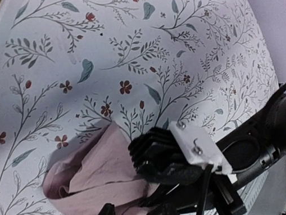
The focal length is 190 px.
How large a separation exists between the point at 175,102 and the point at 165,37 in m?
0.093

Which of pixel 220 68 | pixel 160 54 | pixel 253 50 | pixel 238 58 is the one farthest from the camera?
pixel 253 50

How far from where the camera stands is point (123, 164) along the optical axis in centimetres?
19.8

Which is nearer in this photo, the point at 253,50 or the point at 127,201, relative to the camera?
the point at 127,201

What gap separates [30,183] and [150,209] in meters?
0.129

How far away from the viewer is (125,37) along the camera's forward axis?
22.5 cm

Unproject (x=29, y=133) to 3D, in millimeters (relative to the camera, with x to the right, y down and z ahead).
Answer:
(-106, 24, 157)

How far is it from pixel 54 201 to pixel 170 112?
0.585 ft

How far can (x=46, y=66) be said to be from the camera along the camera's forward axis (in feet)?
0.561

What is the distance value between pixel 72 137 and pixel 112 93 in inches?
2.55

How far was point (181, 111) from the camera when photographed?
266 mm

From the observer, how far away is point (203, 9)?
0.327 metres

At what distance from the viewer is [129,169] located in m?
0.200

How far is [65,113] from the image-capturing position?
179mm

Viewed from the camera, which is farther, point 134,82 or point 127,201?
point 134,82

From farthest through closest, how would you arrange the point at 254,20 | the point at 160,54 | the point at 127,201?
the point at 254,20
the point at 160,54
the point at 127,201

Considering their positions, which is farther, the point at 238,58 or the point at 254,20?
the point at 254,20

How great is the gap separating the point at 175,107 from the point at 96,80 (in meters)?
0.116

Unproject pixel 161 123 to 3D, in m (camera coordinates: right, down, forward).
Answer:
(0.024, 0.020, 0.244)

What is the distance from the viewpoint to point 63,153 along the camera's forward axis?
0.570 ft

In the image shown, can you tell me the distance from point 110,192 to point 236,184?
0.417ft

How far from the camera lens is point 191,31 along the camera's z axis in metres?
0.297

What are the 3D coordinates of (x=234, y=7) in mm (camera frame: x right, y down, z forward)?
(233, -254, 408)
